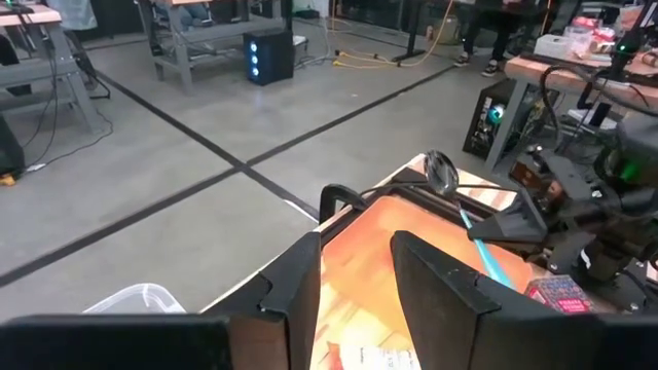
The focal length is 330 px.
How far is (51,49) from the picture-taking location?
92.08 inches

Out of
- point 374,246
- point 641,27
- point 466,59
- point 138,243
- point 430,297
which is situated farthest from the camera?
point 466,59

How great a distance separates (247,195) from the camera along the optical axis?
6.763ft

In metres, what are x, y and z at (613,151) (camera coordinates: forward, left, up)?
(0.346, -0.296, 0.039)

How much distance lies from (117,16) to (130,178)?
3565 mm

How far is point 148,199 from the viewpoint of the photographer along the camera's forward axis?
2.001 m

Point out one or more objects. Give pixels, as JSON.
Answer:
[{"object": "spoon", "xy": [441, 170]}]

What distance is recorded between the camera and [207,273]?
158.0 cm

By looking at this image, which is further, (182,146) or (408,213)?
(182,146)

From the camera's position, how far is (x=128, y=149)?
244.6 centimetres

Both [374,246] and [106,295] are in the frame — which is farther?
[106,295]

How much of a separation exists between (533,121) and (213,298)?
95.78 inches

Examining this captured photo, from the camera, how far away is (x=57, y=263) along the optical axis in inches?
62.74

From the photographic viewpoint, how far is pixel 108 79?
3.538 metres

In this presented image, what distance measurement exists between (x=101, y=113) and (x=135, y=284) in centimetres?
210.0

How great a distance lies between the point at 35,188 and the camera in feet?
6.697

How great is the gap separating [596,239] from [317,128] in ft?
7.998

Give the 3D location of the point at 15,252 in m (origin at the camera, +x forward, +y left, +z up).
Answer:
(1.635, 1.563, -0.318)
